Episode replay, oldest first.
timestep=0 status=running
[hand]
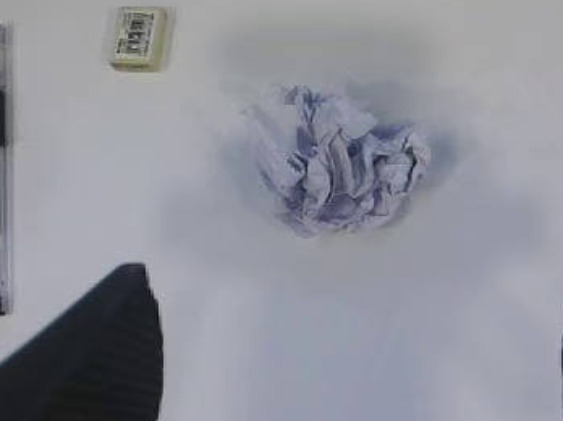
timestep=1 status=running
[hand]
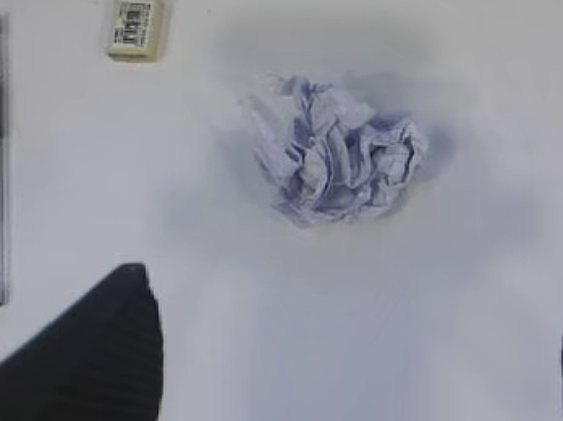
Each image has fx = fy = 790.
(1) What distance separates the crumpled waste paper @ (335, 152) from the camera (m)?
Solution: About 0.327 m from the camera.
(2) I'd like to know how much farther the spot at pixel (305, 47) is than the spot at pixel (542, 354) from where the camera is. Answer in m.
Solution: About 0.054 m.
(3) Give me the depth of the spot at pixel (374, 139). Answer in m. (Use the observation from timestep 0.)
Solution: It's roughly 0.341 m from the lens.
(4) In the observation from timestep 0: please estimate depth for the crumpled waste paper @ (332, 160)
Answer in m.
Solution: It's 0.325 m away.
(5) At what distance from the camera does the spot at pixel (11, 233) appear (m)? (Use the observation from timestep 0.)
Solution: It's 0.400 m away.
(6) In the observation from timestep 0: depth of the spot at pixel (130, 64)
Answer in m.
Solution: That's 0.395 m.
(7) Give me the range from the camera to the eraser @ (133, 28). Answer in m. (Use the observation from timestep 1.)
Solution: Maybe 0.395 m.
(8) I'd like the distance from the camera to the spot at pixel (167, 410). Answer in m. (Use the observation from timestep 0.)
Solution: Depth: 0.365 m.
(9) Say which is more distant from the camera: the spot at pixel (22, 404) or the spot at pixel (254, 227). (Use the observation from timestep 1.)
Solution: It would be the spot at pixel (254, 227).
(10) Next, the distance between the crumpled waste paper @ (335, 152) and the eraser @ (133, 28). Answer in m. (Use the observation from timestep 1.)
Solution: Approximately 0.135 m.
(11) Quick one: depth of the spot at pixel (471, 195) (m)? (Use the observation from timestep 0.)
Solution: The spot at pixel (471, 195) sits about 0.355 m away.
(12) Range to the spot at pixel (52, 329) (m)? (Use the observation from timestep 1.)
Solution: About 0.101 m from the camera.
